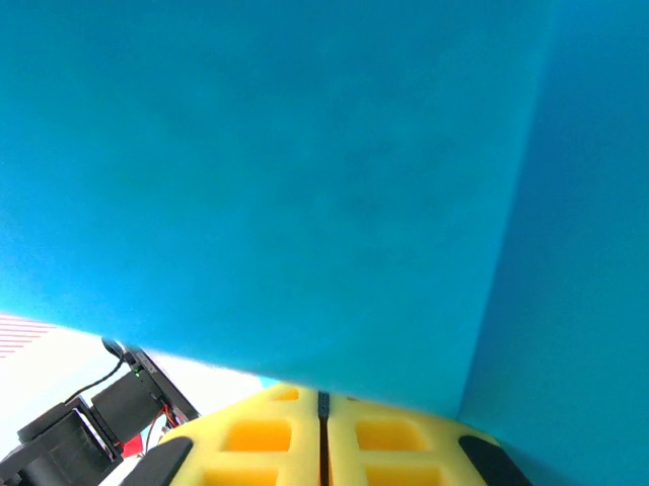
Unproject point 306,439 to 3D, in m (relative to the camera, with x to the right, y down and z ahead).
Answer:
(-0.002, 0.031, 0.062)

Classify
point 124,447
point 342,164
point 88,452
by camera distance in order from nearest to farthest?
point 342,164
point 88,452
point 124,447

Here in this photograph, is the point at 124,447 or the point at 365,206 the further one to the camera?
the point at 124,447

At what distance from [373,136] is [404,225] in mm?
13

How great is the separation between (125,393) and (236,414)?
1.411ft

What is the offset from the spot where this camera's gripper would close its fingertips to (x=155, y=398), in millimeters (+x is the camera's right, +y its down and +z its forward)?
(-182, 134, 342)

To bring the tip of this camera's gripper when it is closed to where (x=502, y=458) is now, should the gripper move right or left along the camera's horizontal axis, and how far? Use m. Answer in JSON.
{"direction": "right", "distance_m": 0.025}

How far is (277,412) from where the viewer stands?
71 mm

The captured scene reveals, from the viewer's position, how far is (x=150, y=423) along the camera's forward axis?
17.07 inches

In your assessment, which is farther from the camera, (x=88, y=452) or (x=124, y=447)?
(x=124, y=447)

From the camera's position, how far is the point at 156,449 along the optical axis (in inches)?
2.38

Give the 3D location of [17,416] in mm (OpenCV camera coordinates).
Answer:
(-488, 278, 638)

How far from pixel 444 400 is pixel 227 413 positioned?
0.124 feet

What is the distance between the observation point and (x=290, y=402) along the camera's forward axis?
0.07m

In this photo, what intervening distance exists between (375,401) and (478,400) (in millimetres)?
18

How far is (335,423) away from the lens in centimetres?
6.7

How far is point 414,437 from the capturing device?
0.225 feet

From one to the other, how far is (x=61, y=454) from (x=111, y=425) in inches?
1.87

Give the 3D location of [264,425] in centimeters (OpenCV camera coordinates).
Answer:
(-1.0, 3.2, 7.0)

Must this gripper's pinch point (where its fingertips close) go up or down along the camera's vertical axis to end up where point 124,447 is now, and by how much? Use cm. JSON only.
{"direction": "down", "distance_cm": 17.9}

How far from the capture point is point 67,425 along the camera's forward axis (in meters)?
0.39

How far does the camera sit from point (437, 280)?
5.8 cm

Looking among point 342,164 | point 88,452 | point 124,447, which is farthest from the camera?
point 124,447

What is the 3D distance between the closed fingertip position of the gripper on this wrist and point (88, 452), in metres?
0.41

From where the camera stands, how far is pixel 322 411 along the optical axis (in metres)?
0.07

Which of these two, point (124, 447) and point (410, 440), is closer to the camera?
point (410, 440)
